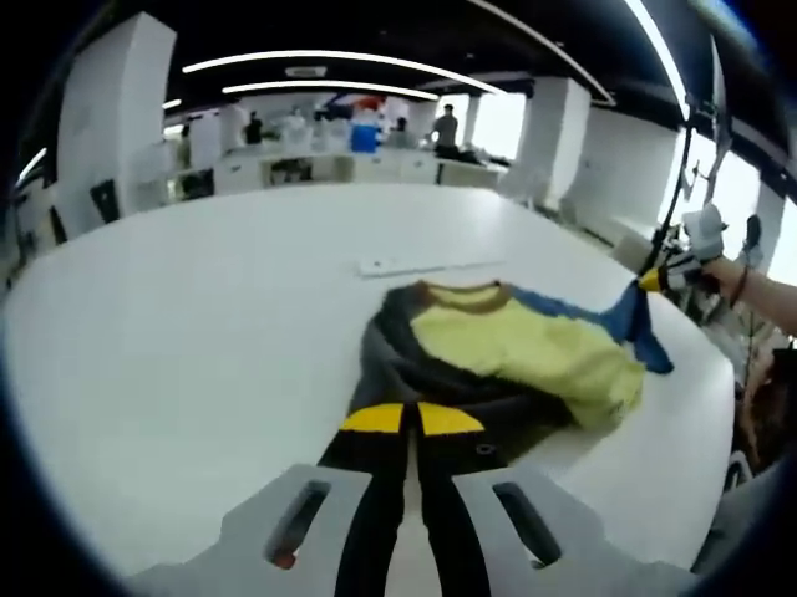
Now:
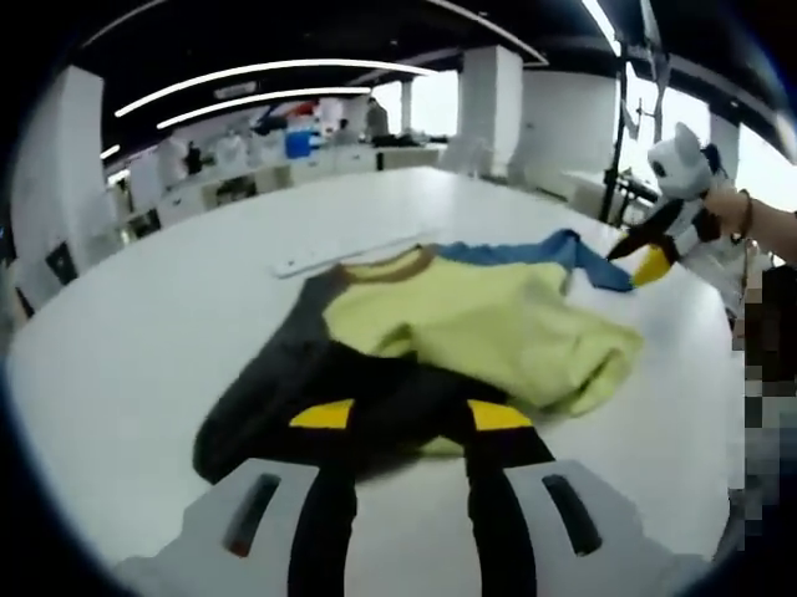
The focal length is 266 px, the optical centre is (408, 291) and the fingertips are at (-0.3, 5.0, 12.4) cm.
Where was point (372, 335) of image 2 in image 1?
[456, 357]
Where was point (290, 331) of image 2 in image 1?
[379, 337]
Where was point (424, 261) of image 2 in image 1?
[501, 300]
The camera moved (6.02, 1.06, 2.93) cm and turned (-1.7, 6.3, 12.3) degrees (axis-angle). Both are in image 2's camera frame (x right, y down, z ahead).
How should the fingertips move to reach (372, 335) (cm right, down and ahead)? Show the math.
In image 1: (456, 357)
Lens distortion: small
With the camera's turn undone = (456, 357) rotated by (1.7, -6.3, -12.3) degrees = (438, 339)
Disparity in x = 438 − 372 = 66 px
Pixels from centre = 438 − 408 = 30 px
Depth = (focal length × move right − pixels from centre × move ahead) / disparity = (266 × 6.02 − 30 × 2.93) / 66 = (1601.32 − 87.9) / 66 = 1513.42 / 66 = 22.9 cm
Right of the camera = (x − centre x) × depth / focal length = (372 − 408) × 22.9 / 266 = -3.1 cm
Down from the camera = (y − centre y) × depth / focal length = (335 − 291) × 22.9 / 266 = 3.8 cm
From the fingertips = (right, down, depth) − fingertips = (-3.1, 3.8, 22.9) − (-0.3, 5.0, 12.4) = (-2.8, -1.2, 10.5) cm
Would the fingertips close on that exact spot? no
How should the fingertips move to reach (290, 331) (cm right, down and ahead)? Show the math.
In image 1: (379, 337)
Lens distortion: too large to triangulate
Estimated depth ≈ 21.1 cm
Right of the camera ≈ -10.1 cm
Down from the camera ≈ 3.4 cm
From the fingertips = (right, down, depth) − fingertips = (-10.1, 3.4, 21.1) − (-0.3, 5.0, 12.4) = (-9.8, -1.6, 8.7) cm
Would the fingertips close on that exact spot? no
